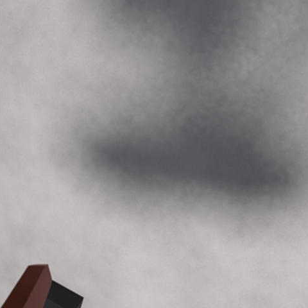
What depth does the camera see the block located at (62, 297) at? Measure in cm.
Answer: 21.7 centimetres.
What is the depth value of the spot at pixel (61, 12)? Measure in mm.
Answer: 156 millimetres.
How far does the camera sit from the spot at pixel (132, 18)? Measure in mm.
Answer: 145 millimetres.
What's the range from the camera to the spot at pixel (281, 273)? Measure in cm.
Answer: 16.2 centimetres.
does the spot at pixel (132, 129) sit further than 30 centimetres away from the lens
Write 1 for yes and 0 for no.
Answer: 0
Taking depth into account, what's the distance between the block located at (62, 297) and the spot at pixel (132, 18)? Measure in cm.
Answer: 21.6 centimetres.
